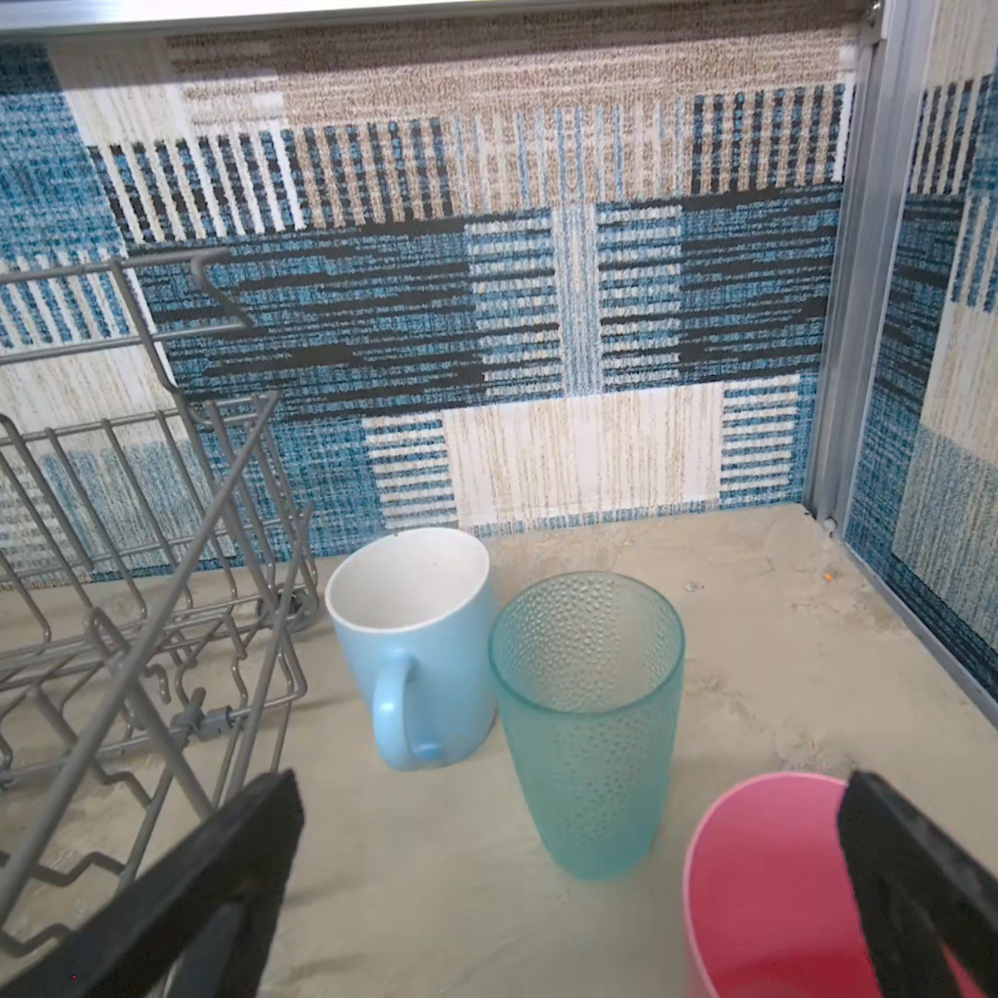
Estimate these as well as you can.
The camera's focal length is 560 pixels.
Question: Would a rule saying the gripper must be to the left of the light-blue mug @ 412,638, in the camera's view, be satisfied?
Answer: No.

Question: Counting pixel columns from the left edge, does the light-blue mug @ 412,638 sit in a lower-numbered column than the pink cup @ 762,862?
Answer: Yes.

Question: If this image were a map with north pointing up, which of the light-blue mug @ 412,638 or the pink cup @ 762,862 would lie further north?
Answer: The light-blue mug.

Question: Scanning the photo bottom row first and moving up, which gets encountered earlier, the light-blue mug @ 412,638 or the pink cup @ 762,862?
Answer: The pink cup.

